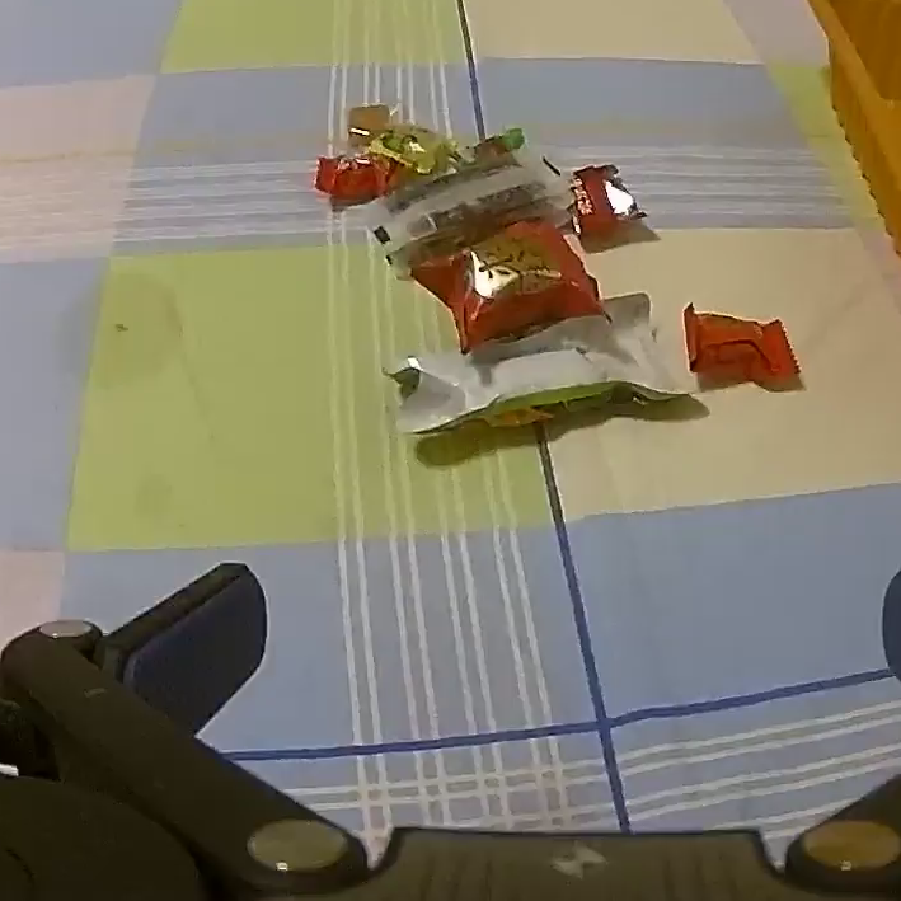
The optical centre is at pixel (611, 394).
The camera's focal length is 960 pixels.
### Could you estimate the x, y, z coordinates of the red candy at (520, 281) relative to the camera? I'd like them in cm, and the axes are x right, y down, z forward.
(-1.9, -2.2, 33.4)

